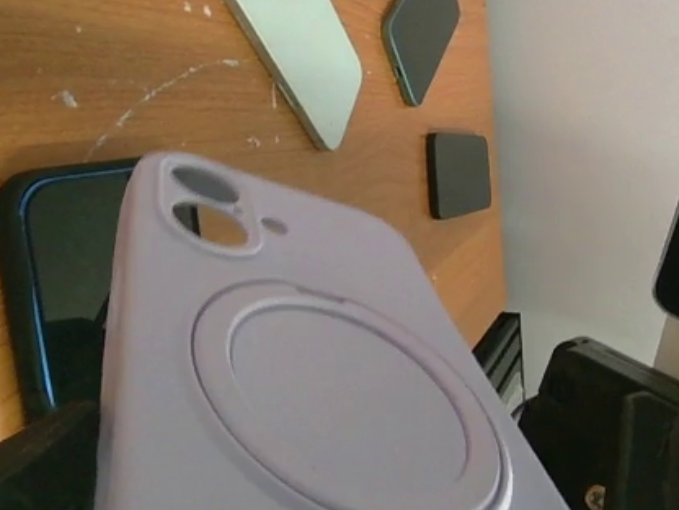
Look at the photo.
pointing line of jaws within 5 cm of the case at [53, 288]
Answer:
no
Give the along-axis distance from the fingertip plane to the case at [53, 288].
Answer:
8.7 cm
